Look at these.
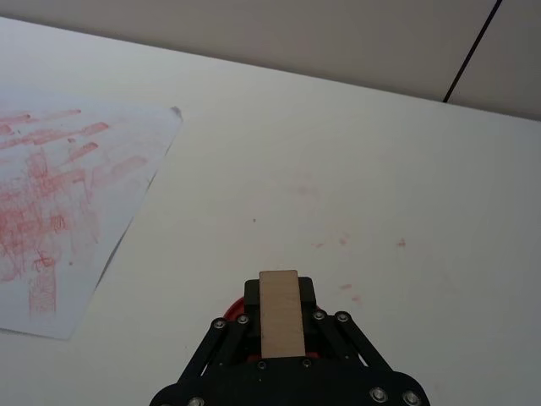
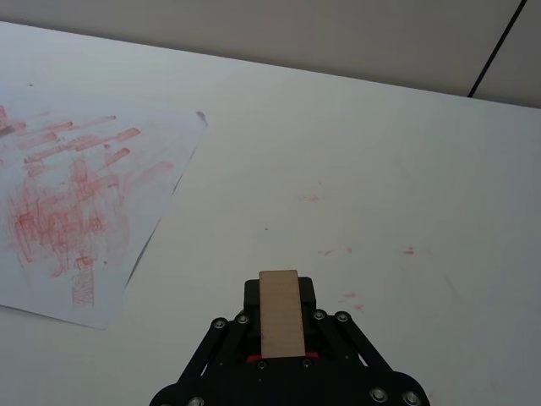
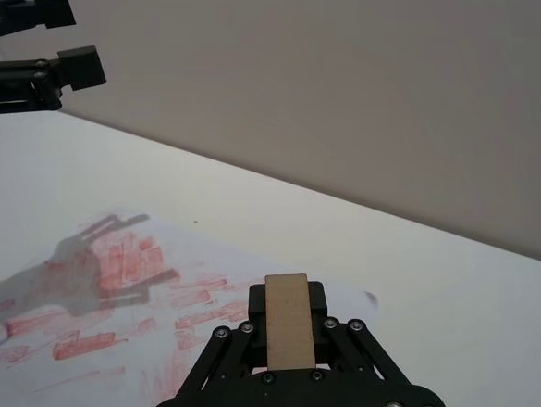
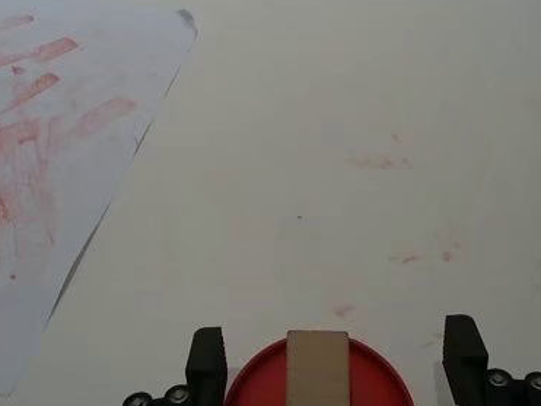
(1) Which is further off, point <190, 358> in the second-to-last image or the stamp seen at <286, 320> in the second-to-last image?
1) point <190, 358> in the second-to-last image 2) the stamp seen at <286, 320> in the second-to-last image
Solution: 1
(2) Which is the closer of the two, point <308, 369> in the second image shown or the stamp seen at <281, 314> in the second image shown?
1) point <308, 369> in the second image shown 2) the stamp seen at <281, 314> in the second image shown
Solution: 1
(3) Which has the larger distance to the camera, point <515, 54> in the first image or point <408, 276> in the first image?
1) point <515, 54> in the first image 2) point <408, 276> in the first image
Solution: 1
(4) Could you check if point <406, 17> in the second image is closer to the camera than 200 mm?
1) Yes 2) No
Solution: 2
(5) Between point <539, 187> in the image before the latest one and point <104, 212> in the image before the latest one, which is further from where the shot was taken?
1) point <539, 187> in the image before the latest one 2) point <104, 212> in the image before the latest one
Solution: 2
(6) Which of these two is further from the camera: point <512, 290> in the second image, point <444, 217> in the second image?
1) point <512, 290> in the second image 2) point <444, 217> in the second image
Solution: 2
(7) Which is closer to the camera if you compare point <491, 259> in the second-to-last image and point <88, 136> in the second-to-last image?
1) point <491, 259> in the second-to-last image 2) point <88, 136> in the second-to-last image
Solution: 1
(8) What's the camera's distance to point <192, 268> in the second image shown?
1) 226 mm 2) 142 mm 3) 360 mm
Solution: 1
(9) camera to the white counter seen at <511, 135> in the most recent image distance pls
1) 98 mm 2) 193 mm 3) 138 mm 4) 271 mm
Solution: 4
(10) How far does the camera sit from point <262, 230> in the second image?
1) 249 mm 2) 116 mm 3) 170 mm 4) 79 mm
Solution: 1
